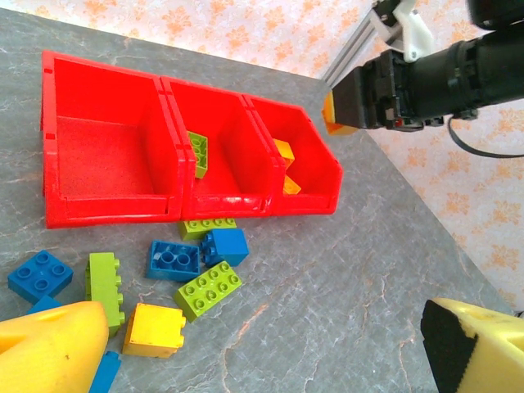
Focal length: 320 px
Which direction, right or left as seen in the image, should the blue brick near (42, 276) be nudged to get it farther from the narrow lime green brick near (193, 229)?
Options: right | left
left

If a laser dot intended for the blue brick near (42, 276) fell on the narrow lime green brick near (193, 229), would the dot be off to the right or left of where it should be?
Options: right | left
right

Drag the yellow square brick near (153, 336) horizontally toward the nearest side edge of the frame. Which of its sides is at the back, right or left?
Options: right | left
right

